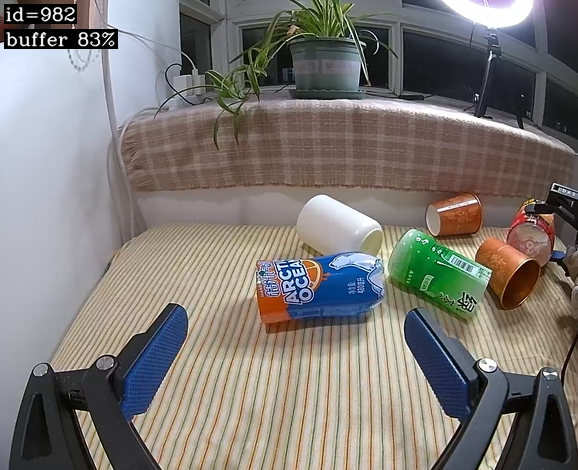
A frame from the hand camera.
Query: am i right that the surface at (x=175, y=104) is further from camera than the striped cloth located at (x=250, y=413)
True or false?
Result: true
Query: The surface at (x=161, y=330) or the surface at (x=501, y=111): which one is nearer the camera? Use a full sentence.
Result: Of the surface at (x=161, y=330) and the surface at (x=501, y=111), the one in front from the camera's view is the surface at (x=161, y=330).
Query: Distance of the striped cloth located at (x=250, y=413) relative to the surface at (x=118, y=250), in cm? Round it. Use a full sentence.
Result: The surface at (x=118, y=250) and the striped cloth located at (x=250, y=413) sit about 36 centimetres from each other.
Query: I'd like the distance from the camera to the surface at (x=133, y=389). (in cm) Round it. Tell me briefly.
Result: The surface at (x=133, y=389) sits 6 centimetres from the camera.
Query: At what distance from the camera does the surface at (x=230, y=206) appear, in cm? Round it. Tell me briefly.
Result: The depth of the surface at (x=230, y=206) is 45 centimetres.
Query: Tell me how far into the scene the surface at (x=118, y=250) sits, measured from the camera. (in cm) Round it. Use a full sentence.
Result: The range from the camera to the surface at (x=118, y=250) is 40 centimetres.
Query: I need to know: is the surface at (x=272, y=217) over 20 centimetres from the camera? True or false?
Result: true
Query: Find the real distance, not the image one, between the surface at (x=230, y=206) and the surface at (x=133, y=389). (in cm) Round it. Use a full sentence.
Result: The surface at (x=230, y=206) and the surface at (x=133, y=389) are 40 centimetres apart.
